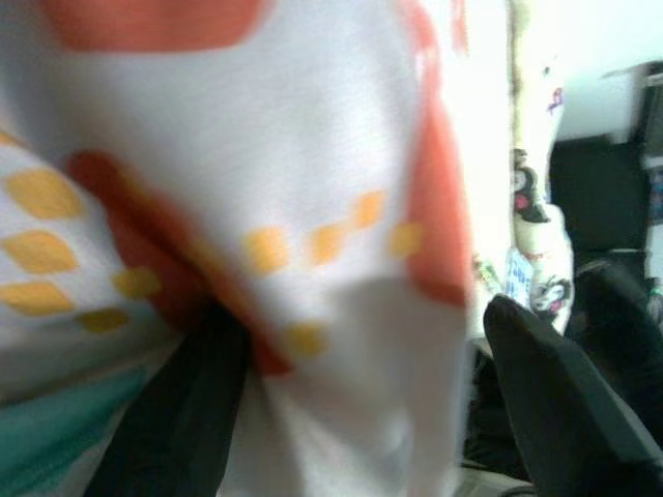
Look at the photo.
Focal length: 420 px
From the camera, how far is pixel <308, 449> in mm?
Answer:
89
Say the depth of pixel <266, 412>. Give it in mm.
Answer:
93
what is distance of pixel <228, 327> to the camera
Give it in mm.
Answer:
80
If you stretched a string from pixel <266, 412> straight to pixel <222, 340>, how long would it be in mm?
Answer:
22
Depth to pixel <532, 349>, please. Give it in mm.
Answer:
91
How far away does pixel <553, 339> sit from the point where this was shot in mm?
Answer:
89
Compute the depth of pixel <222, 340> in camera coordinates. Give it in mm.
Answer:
83
